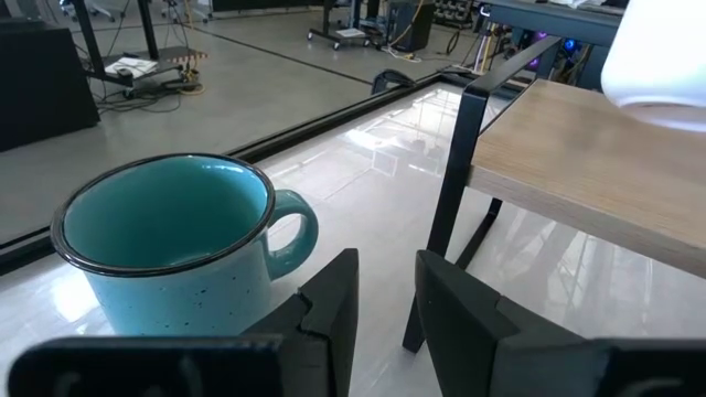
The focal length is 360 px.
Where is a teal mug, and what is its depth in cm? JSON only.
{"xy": [177, 243], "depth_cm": 25.0}
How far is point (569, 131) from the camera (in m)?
0.194
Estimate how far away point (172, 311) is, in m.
0.171
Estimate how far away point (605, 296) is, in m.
0.309
